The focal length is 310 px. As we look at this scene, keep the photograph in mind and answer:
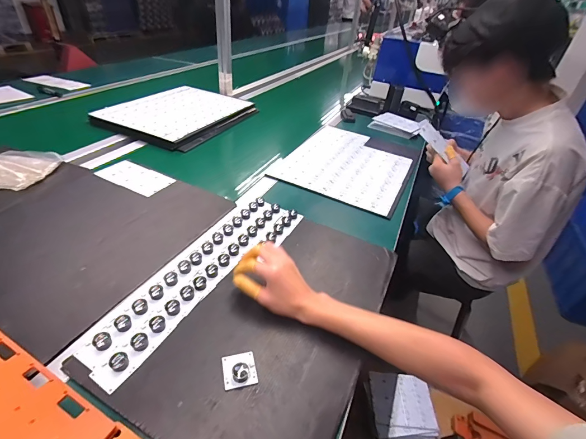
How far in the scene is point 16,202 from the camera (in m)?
0.666

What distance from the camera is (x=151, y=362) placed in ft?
1.404

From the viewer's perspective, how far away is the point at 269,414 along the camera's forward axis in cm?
39.5

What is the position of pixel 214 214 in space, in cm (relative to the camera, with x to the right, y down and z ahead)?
(-17.7, -1.1, 70.1)

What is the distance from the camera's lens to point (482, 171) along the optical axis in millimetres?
811

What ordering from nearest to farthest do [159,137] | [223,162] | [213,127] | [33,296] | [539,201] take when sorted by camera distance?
[33,296] → [539,201] → [159,137] → [213,127] → [223,162]

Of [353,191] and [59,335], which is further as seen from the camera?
[353,191]

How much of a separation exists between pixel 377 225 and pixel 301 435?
1.564 feet

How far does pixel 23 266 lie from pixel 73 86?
109.1cm

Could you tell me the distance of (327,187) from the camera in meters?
0.841

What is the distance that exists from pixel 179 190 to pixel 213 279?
12.15 inches

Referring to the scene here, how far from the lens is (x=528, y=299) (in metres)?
1.482

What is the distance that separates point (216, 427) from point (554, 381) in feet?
4.046

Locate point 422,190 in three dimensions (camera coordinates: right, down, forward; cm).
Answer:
(44.7, -9.9, 107.3)

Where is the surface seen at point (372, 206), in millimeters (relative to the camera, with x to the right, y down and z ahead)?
(202, -34, 793)

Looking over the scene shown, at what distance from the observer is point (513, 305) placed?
1511 millimetres

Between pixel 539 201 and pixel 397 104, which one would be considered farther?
pixel 397 104

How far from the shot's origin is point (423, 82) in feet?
4.704

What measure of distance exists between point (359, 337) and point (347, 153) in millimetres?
685

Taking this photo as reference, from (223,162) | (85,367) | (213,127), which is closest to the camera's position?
(85,367)

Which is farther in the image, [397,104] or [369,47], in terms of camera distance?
[369,47]

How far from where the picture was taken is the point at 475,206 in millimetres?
803
